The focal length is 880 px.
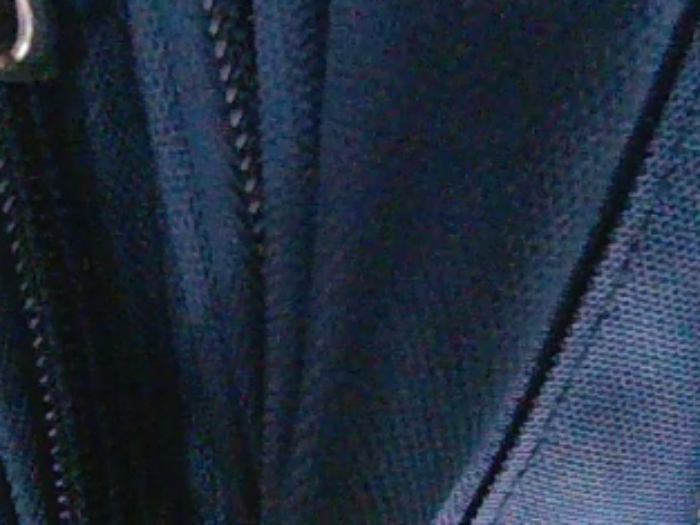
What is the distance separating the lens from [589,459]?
9.5 centimetres

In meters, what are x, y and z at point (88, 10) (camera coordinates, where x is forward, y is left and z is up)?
(0.074, 0.023, 0.022)

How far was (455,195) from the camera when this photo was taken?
0.068 meters

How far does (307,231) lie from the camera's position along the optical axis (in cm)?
6.9

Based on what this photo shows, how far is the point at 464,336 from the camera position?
0.071 m

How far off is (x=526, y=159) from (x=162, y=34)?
1.20 inches

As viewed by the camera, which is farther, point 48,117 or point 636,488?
point 636,488

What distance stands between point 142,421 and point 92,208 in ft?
0.077

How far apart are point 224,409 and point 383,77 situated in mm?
35

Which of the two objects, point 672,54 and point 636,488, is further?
point 636,488

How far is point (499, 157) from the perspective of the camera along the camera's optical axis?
6.9cm

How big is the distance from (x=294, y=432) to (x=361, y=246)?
16 millimetres

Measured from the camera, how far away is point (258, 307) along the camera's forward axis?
7.4 cm

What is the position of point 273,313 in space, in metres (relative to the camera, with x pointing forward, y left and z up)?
(0.070, 0.006, -0.004)

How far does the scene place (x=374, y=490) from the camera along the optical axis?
70 millimetres

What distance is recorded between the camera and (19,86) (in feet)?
0.242

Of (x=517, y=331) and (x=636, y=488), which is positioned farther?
(x=636, y=488)
